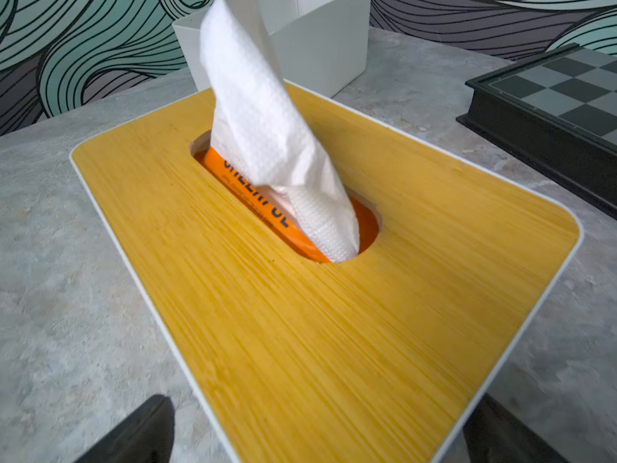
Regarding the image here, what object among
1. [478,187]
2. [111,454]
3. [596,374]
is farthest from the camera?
[596,374]

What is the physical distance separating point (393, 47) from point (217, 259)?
0.457 metres

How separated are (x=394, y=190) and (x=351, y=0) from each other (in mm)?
321

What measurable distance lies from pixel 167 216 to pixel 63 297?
151 millimetres

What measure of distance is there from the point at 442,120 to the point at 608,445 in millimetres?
263

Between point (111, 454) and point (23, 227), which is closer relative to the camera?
point (111, 454)

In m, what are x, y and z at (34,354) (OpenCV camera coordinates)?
(-0.176, 0.074, 0.196)

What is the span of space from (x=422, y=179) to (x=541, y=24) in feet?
1.394

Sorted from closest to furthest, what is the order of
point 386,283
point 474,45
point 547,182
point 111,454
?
point 111,454 < point 386,283 < point 547,182 < point 474,45

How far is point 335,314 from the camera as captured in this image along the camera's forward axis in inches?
3.98

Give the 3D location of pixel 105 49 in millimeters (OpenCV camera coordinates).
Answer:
(-324, -270, 491)

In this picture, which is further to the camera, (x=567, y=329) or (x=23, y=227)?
(x=23, y=227)

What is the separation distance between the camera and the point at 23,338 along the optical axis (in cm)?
20.4

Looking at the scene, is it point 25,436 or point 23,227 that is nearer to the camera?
point 25,436

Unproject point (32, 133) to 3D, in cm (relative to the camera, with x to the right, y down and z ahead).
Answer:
(-36.5, -12.0, 40.7)

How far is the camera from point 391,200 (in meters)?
0.130

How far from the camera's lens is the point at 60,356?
0.192m

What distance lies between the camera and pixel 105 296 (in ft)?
0.716

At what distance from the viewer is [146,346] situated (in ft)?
0.612

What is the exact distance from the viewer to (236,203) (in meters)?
0.139

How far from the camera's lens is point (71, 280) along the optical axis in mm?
232

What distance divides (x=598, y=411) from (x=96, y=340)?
284 millimetres

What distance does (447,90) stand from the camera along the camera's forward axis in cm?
34.7
